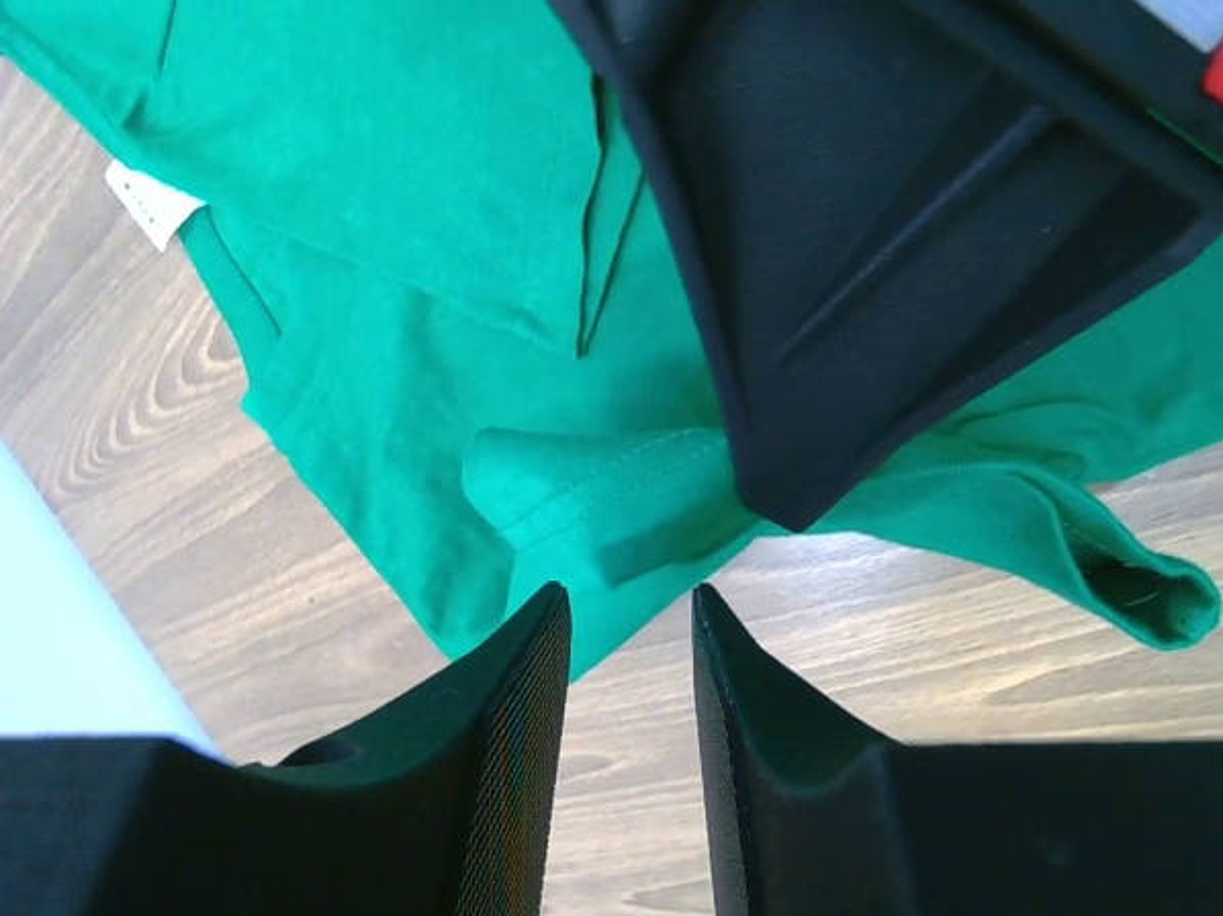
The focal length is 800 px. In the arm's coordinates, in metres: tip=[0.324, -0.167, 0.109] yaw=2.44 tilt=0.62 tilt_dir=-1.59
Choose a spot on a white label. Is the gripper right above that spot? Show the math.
White label: pixel (156, 205)
Going straight down, the gripper lands at: (661, 555)
Error right in the image ≈ -0.226 m
Error up in the image ≈ 0.058 m
Image right, in the arm's axes = (cos(yaw), sin(yaw)) = (cos(2.44), sin(2.44)) = (-0.764, 0.645)
Image up, in the arm's axes = (-sin(yaw), cos(yaw)) = (-0.645, -0.764)
Move = error right × image right + error up × image up = -0.226 × (-0.764, 0.645) + 0.058 × (-0.645, -0.764) = (0.135, -0.190) m
Target = tip + move = (0.324, -0.167) + (0.135, -0.190) = (0.459, -0.357) m
Distance to move = √(0.135² + (-0.190)²) = 0.233 m
Lined up (within 0.02 m)? 0.233 ≥ 0.02, so no
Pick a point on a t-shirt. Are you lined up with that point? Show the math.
T-shirt: pixel (479, 377)
Going straight down, the gripper lands at: (661, 555)
Error right in the image ≈ -0.099 m
Error up in the image ≈ 0.007 m
Image right, in the arm's axes = (cos(yaw), sin(yaw)) = (cos(2.44), sin(2.44)) = (-0.764, 0.645)
Image up, in the arm's axes = (-sin(yaw), cos(yaw)) = (-0.645, -0.764)
Move = error right × image right + error up × image up = -0.099 × (-0.764, 0.645) + 0.007 × (-0.645, -0.764) = (0.071, -0.069) m
Target = tip + move = (0.324, -0.167) + (0.071, -0.069) = (0.395, -0.236) m
Distance to move = √(0.071² + (-0.069)²) = 0.099 m
Lined up (within 0.02 m)? 0.099 ≥ 0.02, so no
